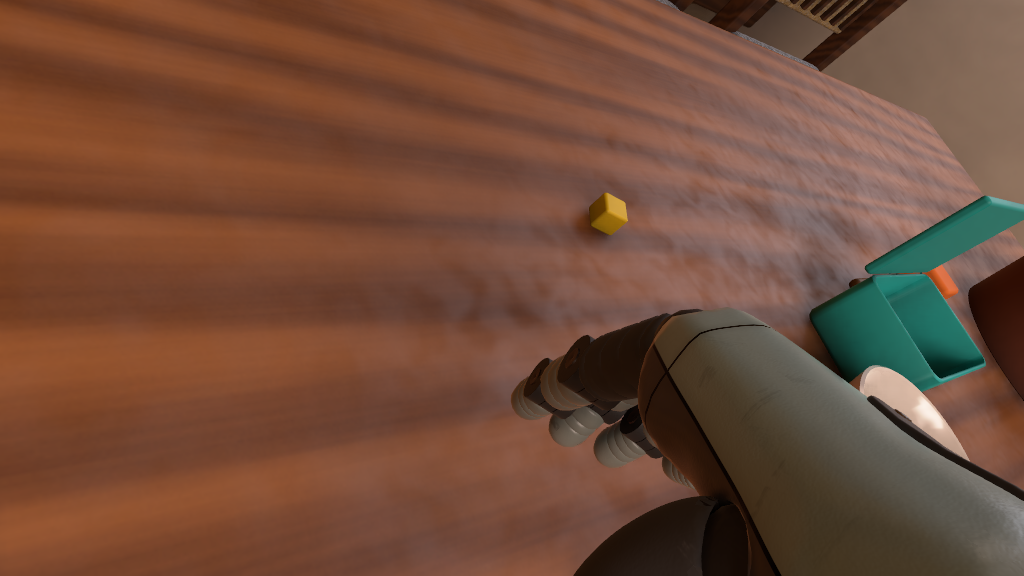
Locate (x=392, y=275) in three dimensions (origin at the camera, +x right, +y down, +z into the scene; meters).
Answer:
(-0.056, -0.006, 0.306)

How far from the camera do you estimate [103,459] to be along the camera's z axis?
0.663 feet

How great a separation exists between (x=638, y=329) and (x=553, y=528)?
0.161 meters

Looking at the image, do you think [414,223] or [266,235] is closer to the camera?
[266,235]

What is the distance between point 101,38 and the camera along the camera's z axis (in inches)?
11.05

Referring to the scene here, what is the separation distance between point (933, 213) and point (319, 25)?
3.038 ft

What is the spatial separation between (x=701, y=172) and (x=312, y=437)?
1.397 ft

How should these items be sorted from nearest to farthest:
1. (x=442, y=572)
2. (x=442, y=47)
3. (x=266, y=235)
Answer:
1. (x=442, y=572)
2. (x=266, y=235)
3. (x=442, y=47)

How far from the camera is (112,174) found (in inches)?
9.91

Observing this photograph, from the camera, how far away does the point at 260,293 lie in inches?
10.31

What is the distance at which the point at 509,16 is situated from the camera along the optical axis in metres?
0.507

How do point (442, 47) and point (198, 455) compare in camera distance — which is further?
point (442, 47)

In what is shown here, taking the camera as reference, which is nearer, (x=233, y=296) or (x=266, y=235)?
(x=233, y=296)

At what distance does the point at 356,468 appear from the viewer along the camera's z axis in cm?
24.8

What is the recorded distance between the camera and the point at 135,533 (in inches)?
7.75

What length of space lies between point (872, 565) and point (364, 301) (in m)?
0.243

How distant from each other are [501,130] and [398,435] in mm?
226

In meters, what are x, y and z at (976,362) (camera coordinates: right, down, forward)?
(0.391, 0.063, 0.552)

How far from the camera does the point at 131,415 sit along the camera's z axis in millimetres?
213

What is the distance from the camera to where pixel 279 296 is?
266 mm

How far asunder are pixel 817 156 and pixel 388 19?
0.568m

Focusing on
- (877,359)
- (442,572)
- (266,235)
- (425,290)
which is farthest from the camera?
(877,359)

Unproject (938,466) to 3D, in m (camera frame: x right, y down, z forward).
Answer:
(0.053, 0.022, 0.081)
